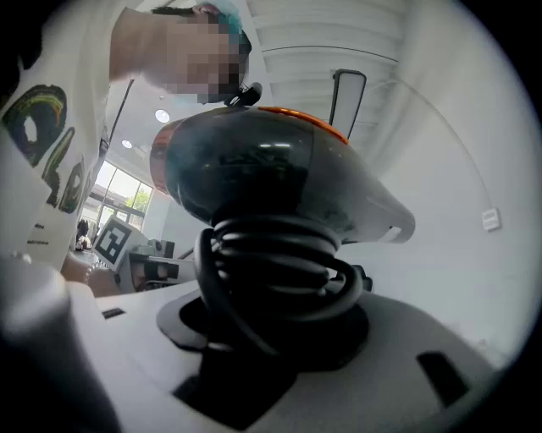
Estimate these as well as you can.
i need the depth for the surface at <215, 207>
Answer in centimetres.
9.9 centimeters
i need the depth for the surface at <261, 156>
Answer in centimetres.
8.0 centimeters
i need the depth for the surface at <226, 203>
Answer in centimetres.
9.7 centimeters
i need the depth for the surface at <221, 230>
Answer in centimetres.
9.9 centimeters
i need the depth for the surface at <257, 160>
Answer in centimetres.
8.1 centimeters
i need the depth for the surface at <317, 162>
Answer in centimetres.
8.7 centimeters
